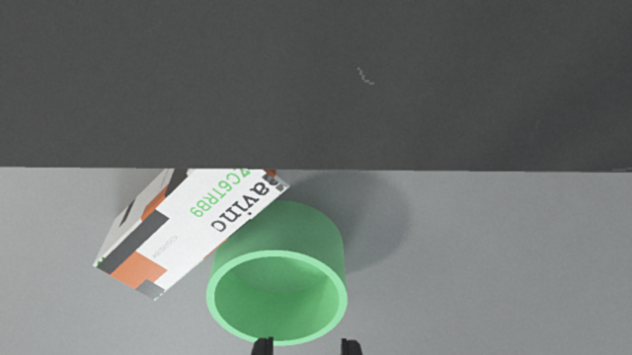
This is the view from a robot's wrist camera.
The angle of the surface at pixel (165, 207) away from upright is 89 deg.
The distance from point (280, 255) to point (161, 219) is 3.6cm.
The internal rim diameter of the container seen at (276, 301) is 4.0cm.
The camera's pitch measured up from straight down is 35 deg.
